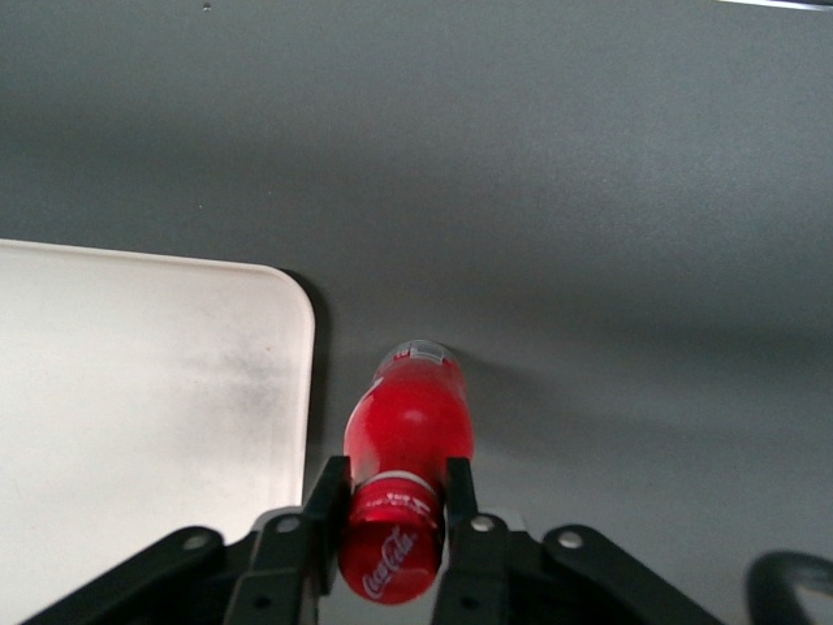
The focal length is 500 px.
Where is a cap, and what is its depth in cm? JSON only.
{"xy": [392, 539], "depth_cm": 12.4}
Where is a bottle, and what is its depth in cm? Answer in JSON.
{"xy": [409, 423], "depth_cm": 17.1}
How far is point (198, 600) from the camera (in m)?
0.097
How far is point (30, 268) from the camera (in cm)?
30.1
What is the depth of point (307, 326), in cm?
30.0
